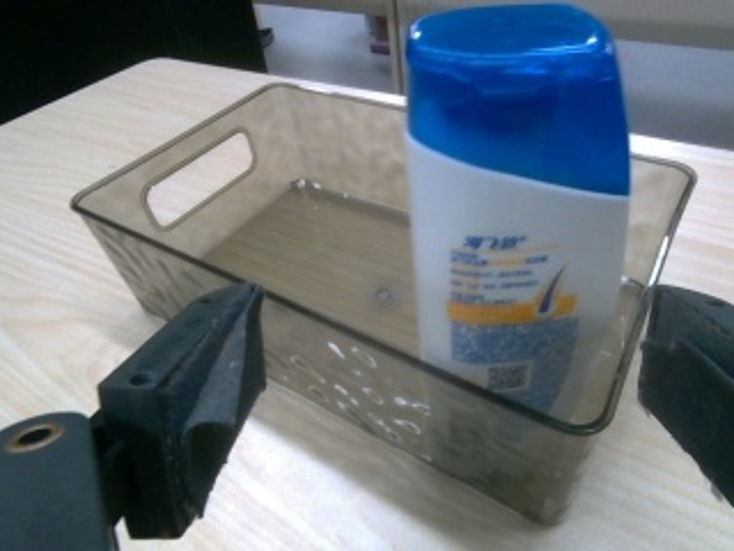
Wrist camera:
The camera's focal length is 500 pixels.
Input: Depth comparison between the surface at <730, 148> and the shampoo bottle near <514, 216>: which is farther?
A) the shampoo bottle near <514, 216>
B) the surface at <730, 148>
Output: B) the surface at <730, 148>
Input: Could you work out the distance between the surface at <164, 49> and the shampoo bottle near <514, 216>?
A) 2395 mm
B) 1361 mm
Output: B) 1361 mm
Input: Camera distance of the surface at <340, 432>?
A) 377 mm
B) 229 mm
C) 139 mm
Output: B) 229 mm
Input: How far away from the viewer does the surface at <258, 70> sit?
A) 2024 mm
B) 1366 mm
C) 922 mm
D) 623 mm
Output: B) 1366 mm
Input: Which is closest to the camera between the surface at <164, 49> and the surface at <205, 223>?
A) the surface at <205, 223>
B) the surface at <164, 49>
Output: A) the surface at <205, 223>
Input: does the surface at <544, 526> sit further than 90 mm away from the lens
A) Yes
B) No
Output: A) Yes
